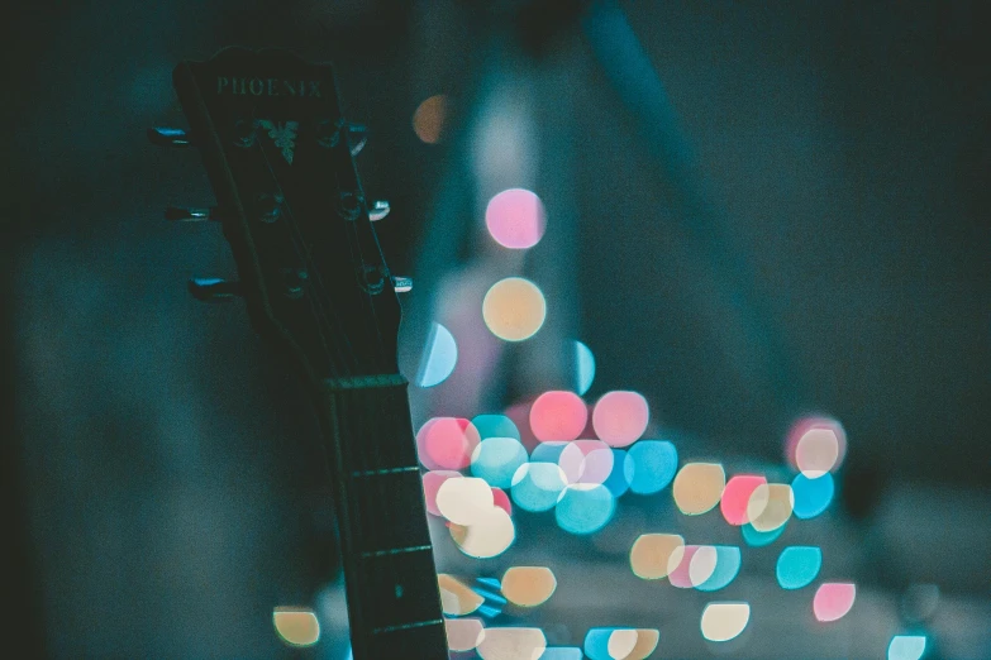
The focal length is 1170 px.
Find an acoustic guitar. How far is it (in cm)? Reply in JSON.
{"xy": [322, 316], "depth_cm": 53.9}
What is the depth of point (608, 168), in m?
0.719
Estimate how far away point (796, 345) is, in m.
0.722
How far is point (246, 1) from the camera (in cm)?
68.7
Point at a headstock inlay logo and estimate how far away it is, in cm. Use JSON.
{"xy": [267, 87], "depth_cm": 55.5}
